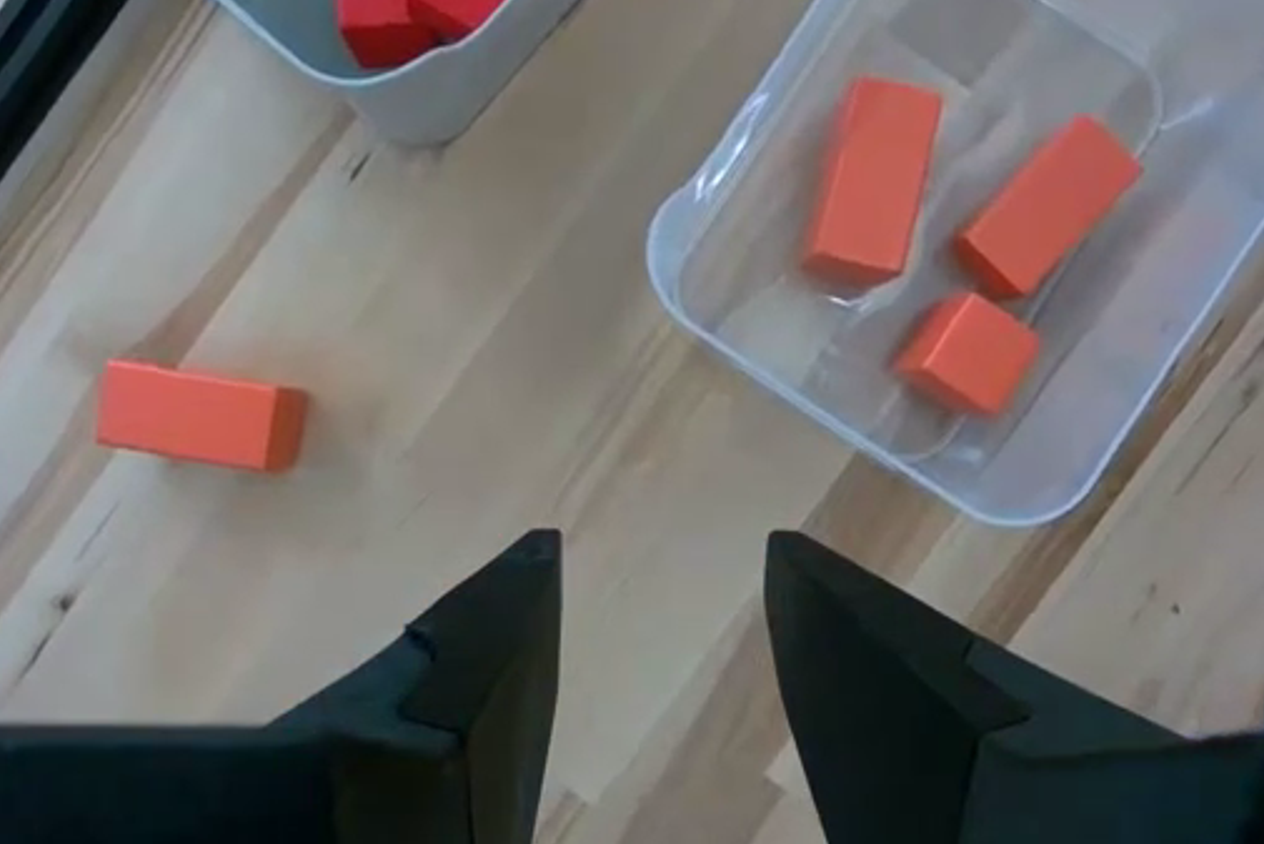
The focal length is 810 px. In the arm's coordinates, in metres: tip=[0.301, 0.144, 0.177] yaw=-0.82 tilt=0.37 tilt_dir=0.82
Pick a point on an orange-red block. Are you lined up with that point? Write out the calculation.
Orange-red block: pixel (183, 414)
Where the gripper would land: (648, 493)
Offset right in the picture ≈ -0.157 m
Offset up in the picture ≈ 0.029 m
Picture right, in the arm's axes = (cos(yaw), sin(yaw)) = (cos(-0.82), sin(-0.82)) = (0.682, -0.731)
Picture up, in the arm's axes = (-sin(yaw), cos(yaw)) = (0.731, 0.682)
Move = offset right · picture right + offset up · picture up = -0.157 · (0.682, -0.731) + 0.029 · (0.731, 0.682) = (-0.086, 0.135) m
Target = tip + move = (0.301, 0.144) + (-0.086, 0.135) = (0.215, 0.279) m
Distance to move = √((-0.086)² + 0.135²) = 0.160 m
Lined up (within 0.02 m)? 0.160 ≥ 0.02, so no
